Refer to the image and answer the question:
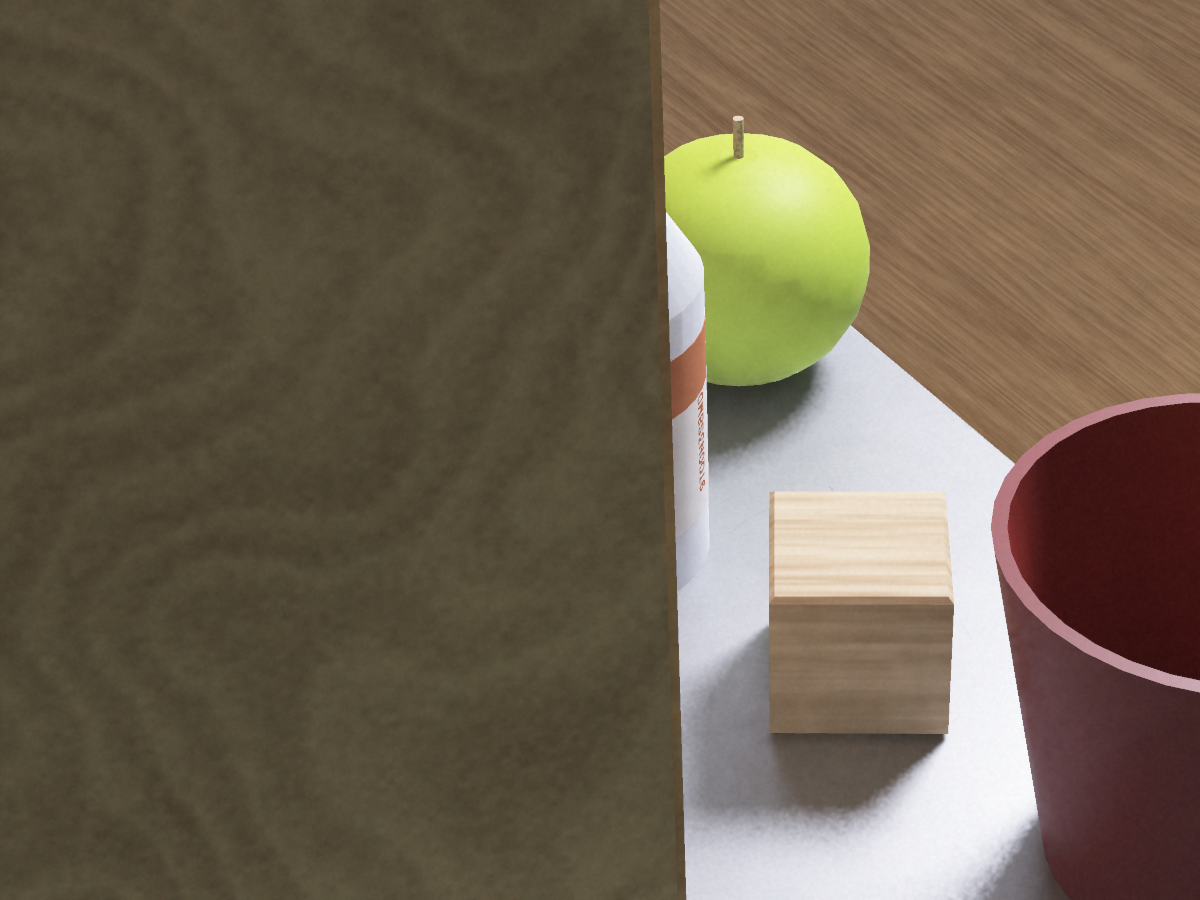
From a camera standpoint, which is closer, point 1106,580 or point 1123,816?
point 1123,816

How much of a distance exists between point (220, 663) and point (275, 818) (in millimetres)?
33

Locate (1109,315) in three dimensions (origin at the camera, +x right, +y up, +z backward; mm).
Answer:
(344, 91, -1910)

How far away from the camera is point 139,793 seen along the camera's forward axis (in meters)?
0.42

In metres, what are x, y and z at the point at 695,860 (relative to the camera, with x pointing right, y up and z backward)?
(0.019, -0.081, -0.557)

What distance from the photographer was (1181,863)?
51.1 centimetres

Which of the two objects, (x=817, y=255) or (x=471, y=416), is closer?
(x=471, y=416)

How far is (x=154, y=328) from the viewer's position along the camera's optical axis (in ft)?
1.24

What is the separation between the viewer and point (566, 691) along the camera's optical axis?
43.5 centimetres

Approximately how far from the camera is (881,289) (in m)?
1.95

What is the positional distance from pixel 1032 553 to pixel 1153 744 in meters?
0.06

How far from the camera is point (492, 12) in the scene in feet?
1.20

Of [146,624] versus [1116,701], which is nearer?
[146,624]

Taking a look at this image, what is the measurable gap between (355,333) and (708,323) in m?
0.28

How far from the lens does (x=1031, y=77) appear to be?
2.18 m

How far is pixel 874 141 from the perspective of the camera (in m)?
2.11

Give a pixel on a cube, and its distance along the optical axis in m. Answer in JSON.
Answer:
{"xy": [859, 612], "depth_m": 0.564}

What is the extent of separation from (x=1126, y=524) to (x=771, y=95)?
64.67 inches
